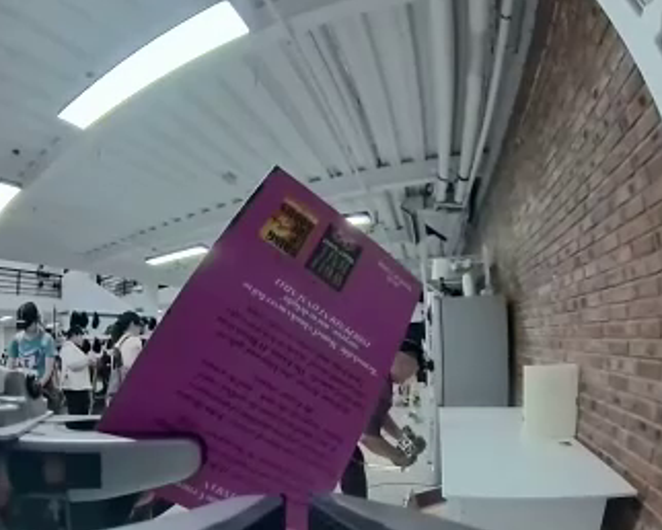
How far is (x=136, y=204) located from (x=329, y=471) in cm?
353.1

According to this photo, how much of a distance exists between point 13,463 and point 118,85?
1.80 m

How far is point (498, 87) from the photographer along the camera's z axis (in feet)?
5.26

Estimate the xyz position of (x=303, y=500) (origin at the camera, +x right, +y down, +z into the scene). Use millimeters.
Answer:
(-15, 146, 158)

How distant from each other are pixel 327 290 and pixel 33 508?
225 mm

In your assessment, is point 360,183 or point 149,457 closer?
point 149,457

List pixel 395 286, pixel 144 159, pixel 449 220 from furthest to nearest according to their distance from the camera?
pixel 449 220
pixel 144 159
pixel 395 286

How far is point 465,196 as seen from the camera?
292.9cm

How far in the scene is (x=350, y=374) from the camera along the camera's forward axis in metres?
0.20

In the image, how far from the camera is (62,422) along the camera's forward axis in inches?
5.15

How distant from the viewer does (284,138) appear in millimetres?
2527

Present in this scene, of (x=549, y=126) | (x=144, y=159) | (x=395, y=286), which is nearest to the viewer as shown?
(x=395, y=286)

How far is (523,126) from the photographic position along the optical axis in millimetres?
1684

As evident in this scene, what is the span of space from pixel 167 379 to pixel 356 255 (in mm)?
150

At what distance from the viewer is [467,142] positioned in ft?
6.91

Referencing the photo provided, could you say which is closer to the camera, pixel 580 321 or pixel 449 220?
pixel 580 321

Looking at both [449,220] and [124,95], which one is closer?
[124,95]

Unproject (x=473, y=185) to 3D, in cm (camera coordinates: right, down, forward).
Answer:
(144.2, -83.9, 316.8)

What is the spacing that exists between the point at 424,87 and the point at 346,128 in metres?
0.66

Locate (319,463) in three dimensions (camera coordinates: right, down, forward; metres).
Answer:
(-0.005, 0.124, 0.171)

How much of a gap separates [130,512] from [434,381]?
8.523 ft

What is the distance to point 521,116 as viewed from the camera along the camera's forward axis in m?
1.69

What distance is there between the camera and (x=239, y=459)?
0.15 meters
